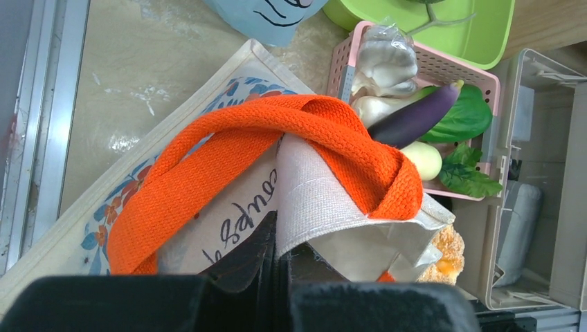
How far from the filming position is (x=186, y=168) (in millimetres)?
140

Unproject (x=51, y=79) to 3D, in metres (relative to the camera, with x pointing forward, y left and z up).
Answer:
(0.333, 0.280, 0.101)

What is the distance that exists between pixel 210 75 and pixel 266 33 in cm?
9.4

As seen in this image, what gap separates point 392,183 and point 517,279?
0.64m

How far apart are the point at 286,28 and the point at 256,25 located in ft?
0.13

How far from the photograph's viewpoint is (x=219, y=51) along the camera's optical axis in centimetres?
39.2

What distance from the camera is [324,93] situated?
1.498ft

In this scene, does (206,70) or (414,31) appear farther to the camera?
(414,31)

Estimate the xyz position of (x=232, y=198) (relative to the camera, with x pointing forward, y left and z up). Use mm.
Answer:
(159, 35, -16)

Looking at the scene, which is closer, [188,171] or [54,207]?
[188,171]

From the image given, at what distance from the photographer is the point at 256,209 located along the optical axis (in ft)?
0.50

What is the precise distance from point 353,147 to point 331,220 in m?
0.03

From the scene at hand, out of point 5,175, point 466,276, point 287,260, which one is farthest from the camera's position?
point 466,276

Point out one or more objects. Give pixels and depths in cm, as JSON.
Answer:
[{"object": "orange handle", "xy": [235, 149], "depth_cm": 14.4}, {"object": "pink basket", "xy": [443, 66], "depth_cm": 46.4}]

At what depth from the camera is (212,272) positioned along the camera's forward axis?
0.245ft

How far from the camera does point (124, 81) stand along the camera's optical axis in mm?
353

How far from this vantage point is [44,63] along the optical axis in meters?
0.33

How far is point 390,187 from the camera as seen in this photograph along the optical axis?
0.375 ft
